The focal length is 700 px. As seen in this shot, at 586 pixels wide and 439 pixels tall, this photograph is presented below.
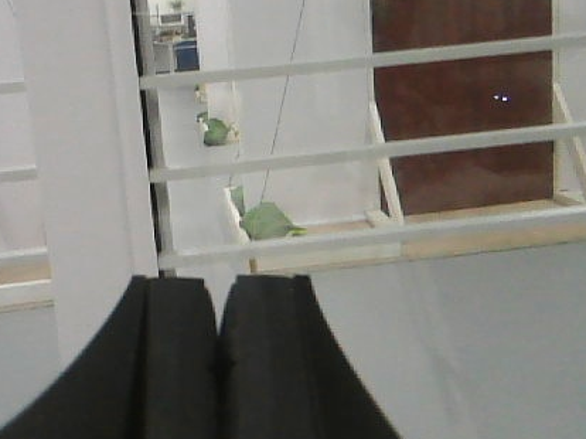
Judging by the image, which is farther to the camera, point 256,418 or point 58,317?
point 58,317

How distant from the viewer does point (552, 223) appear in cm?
54.7

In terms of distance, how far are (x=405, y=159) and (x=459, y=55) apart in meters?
0.100

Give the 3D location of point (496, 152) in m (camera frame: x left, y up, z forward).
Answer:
(-0.148, 0.050, 0.534)

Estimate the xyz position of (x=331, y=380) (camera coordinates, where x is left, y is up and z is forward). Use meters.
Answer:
(-0.005, -0.020, 0.092)

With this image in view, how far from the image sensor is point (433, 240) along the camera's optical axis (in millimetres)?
540

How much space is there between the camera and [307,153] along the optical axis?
51.0cm

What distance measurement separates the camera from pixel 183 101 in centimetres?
48.6

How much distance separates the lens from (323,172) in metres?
0.517

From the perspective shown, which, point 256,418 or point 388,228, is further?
point 388,228

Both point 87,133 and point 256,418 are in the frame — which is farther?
point 87,133

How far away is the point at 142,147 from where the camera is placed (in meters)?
0.475

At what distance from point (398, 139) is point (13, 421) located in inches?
17.97

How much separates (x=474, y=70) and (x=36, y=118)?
34.2cm

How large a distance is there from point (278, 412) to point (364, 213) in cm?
44.7

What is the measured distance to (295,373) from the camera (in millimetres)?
91

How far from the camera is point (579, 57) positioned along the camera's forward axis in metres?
0.585

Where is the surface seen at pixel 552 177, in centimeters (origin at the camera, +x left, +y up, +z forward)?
(-18.9, 3.2, 54.0)

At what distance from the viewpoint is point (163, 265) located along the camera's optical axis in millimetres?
510

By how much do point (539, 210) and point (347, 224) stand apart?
5.63 inches
